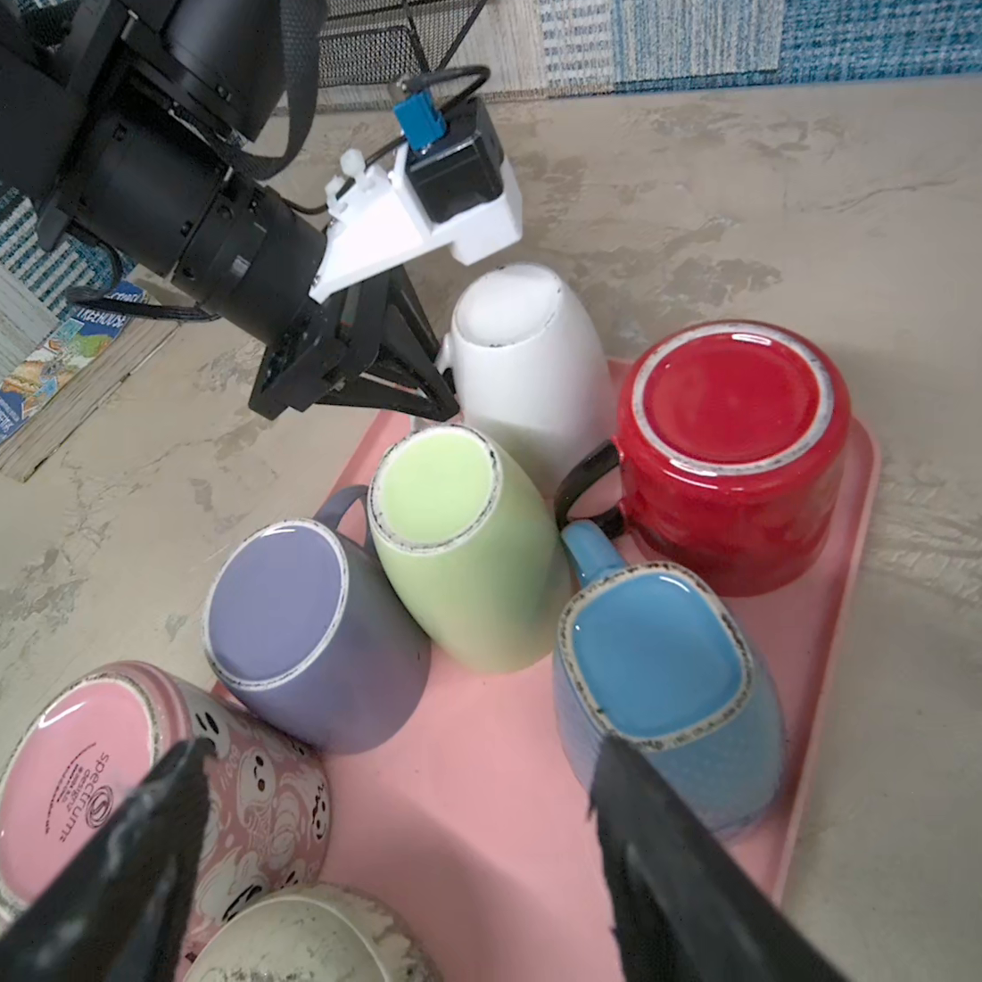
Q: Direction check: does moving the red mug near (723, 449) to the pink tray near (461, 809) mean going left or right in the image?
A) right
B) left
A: B) left
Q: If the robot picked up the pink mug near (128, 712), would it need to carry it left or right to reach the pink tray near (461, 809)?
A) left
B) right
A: B) right
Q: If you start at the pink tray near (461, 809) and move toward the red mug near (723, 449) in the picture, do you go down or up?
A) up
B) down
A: A) up
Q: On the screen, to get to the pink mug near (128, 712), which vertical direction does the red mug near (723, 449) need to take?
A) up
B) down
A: B) down
